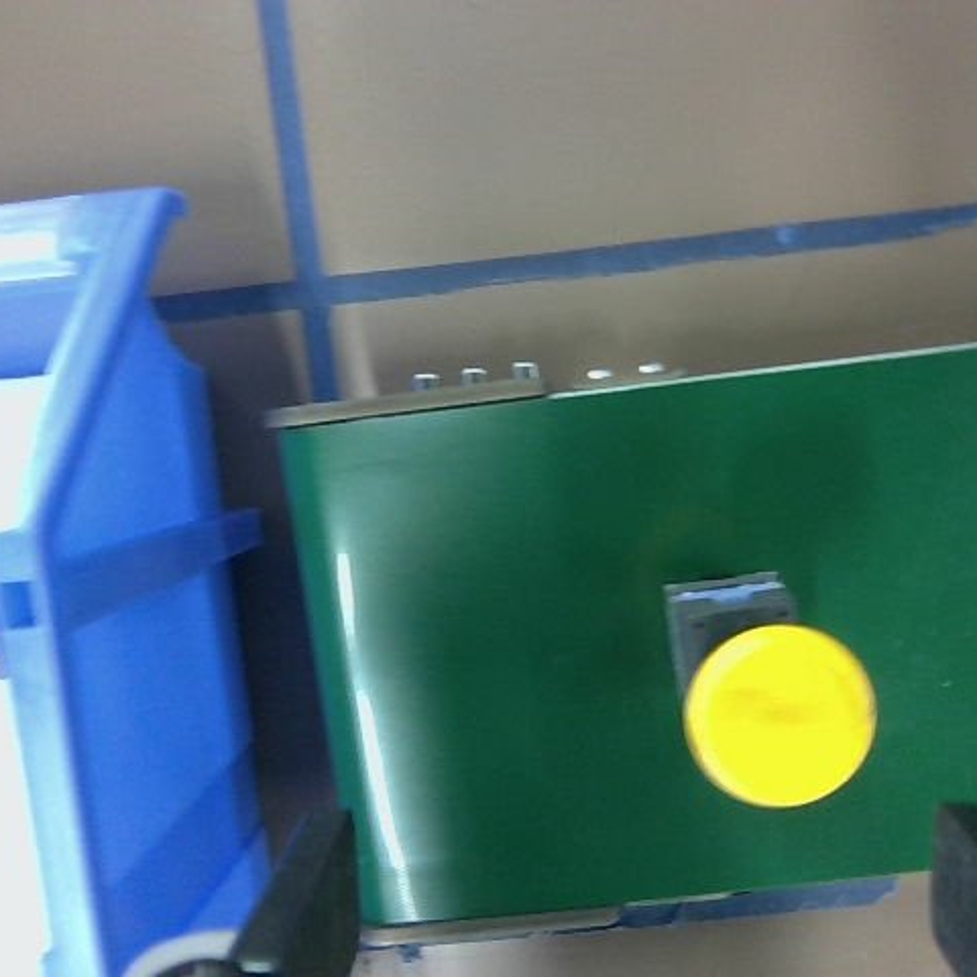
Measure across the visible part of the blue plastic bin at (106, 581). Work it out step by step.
True size: about 21.6 cm
Opposite edges: (24, 204), (194, 930)
Size in pixels = sqrt((194 - 24)^2 + (930 - 204)^2) = 746 px
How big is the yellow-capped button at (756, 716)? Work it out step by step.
True size: about 4.3 cm
Opposite edges: (684, 716), (876, 716)
Size in pixels = 876 - 684 = 192 px
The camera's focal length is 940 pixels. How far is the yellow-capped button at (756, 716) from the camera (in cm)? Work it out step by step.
Depth = focal length * true size / size in pixels = 940 * 4.3 / 192 = 21.1 cm
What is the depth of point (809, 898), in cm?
34.8
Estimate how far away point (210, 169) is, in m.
0.33
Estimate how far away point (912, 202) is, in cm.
32.2
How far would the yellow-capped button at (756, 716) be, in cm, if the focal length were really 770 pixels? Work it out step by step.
Depth = focal length * true size / size in pixels = 770 * 4.3 / 192 = 17.2 cm
